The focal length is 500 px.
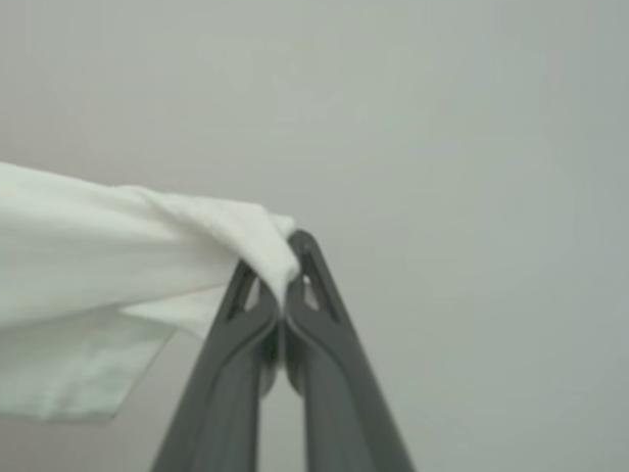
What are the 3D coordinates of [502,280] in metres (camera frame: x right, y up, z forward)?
(0.154, -0.036, 0.424)

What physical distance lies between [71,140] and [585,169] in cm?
38.8

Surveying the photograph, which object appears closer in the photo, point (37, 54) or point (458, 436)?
point (37, 54)

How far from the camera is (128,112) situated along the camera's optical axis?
348mm

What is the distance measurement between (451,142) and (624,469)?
389 mm

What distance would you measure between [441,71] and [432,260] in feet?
0.478

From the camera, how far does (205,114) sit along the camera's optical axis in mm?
354

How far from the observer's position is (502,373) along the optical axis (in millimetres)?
458

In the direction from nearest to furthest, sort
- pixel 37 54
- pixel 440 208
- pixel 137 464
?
pixel 37 54
pixel 440 208
pixel 137 464

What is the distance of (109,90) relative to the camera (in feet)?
1.122

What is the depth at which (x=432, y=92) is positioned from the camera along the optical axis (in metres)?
0.366

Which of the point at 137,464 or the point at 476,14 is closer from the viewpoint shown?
the point at 476,14

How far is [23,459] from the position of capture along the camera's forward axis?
448 mm

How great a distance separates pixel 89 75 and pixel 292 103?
0.145 metres

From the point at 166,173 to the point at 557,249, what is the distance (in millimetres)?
315

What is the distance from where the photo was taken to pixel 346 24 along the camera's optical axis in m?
0.344

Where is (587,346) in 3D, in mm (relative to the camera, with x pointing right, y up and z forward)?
(238, -96, 457)

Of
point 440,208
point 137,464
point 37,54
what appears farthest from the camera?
point 137,464

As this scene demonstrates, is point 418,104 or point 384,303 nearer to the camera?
point 418,104

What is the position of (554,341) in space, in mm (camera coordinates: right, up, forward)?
(207, -91, 451)

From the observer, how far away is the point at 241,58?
0.344 meters

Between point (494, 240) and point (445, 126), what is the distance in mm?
103

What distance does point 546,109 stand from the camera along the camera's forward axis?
1.240ft
